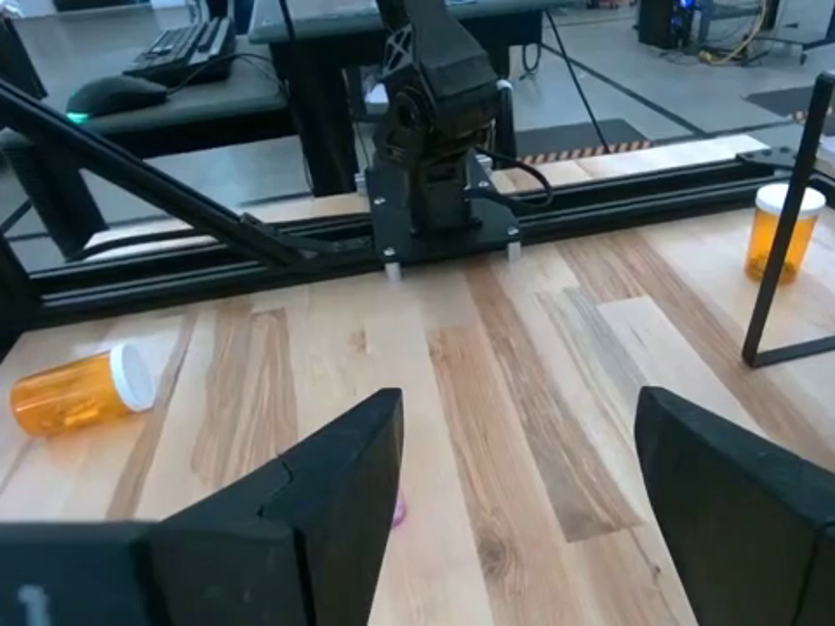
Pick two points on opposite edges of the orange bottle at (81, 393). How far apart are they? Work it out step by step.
Physical span: about 4.0 cm
Edges: (71, 363), (91, 422)
Apparent span = sqrt((91 - 71)^2 + (422 - 363)^2) = 62 px
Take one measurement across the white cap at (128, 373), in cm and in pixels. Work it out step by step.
Physical span: about 4.5 cm
Edges: (116, 345), (144, 409)
Apparent span = sqrt((144 - 116)^2 + (409 - 345)^2) = 70 px
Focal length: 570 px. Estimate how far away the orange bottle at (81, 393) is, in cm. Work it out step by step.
Distance = focal length * physical span / apparent span = 570 * 4.0 / 62 = 36.8 cm
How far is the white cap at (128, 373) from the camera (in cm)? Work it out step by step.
Distance = focal length * physical span / apparent span = 570 * 4.5 / 70 = 36.6 cm
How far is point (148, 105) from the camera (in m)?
0.750
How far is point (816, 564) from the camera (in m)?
0.059
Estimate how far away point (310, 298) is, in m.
0.466
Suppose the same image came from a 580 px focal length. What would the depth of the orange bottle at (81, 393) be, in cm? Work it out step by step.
Distance = focal length * physical span / apparent span = 580 * 4.0 / 62 = 37.4 cm
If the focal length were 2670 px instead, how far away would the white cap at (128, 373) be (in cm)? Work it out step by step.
Distance = focal length * physical span / apparent span = 2670 * 4.5 / 70 = 171.6 cm
